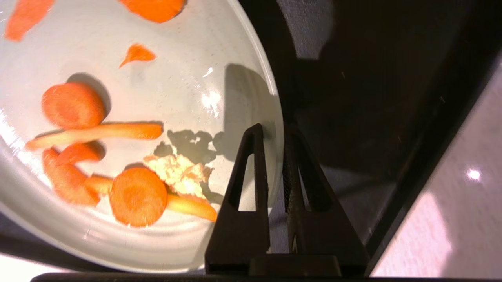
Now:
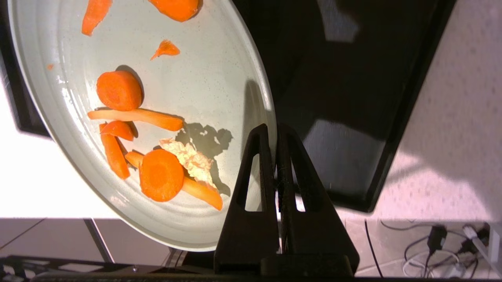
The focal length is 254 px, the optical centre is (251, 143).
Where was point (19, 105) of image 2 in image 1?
out of view
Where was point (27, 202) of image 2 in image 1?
out of view
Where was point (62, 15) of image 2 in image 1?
out of view
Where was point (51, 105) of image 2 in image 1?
out of view
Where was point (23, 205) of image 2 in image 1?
out of view
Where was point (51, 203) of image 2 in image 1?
out of view
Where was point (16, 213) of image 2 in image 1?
out of view
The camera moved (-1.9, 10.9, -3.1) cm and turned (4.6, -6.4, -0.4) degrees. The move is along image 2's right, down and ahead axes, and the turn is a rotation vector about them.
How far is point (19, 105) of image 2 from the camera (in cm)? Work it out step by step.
In image 1: out of view, so can't triangulate
Depth by eye ≈ 24.8 cm
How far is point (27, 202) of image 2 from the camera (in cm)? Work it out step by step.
In image 1: out of view, so can't triangulate
Depth by eye ≈ 28.5 cm
